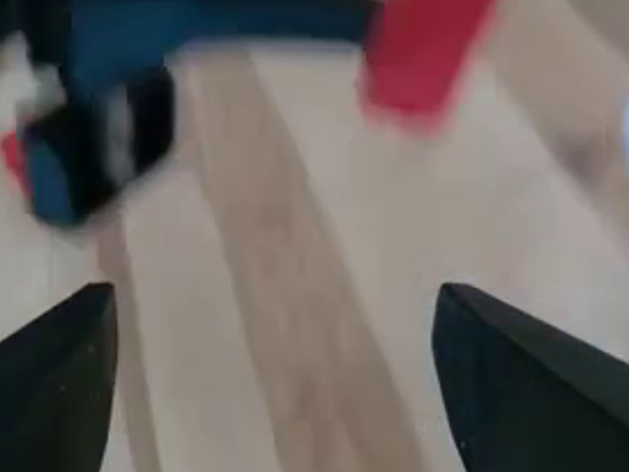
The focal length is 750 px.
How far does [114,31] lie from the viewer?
6.38 inches

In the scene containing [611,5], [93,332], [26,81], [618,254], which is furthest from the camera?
[26,81]

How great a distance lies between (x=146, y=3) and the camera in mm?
162

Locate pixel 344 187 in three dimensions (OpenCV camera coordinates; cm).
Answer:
(1.2, -2.1, 32.3)

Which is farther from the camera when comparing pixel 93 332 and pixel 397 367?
pixel 397 367

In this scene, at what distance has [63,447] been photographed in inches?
3.09

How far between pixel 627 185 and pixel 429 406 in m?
0.106

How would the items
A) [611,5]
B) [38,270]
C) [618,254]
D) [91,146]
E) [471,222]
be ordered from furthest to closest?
[38,270] > [611,5] > [471,222] > [618,254] > [91,146]

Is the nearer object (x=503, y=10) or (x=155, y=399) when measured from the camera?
(x=155, y=399)

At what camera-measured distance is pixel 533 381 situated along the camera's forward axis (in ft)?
0.277

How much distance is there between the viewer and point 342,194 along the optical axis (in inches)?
12.66

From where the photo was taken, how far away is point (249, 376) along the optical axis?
28.7cm

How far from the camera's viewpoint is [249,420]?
10.86 inches

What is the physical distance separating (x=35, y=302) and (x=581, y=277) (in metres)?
0.237

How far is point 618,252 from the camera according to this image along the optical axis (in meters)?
0.267

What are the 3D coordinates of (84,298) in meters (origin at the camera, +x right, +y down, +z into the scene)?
(-0.031, 0.008, 0.098)

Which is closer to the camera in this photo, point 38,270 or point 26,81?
point 38,270

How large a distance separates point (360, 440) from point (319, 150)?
0.444 feet

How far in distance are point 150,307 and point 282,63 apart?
0.482 feet

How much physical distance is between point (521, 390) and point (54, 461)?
0.166 ft

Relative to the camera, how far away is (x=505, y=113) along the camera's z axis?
0.317m

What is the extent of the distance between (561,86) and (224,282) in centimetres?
15.9

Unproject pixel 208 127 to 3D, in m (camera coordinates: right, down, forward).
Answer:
(-0.055, -0.055, 0.377)
